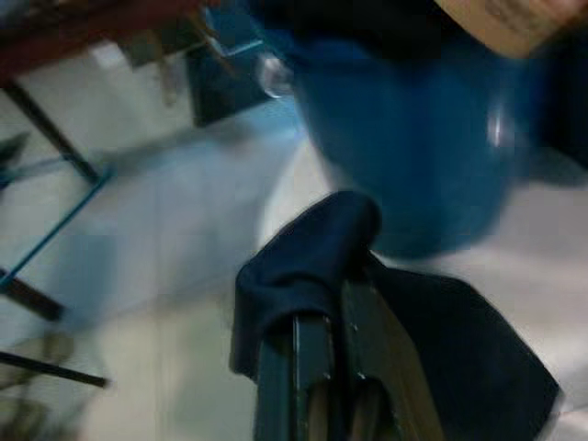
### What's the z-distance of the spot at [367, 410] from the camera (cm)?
Estimated at 6.6 cm.

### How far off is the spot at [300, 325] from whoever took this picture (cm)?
Somewhere near 7.5 cm.

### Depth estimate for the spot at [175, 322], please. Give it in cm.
Roughly 92.3 cm.

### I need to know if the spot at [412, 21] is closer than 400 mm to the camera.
yes

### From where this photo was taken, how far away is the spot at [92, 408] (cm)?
Looks like 85.3 cm.

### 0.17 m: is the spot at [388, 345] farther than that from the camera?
no

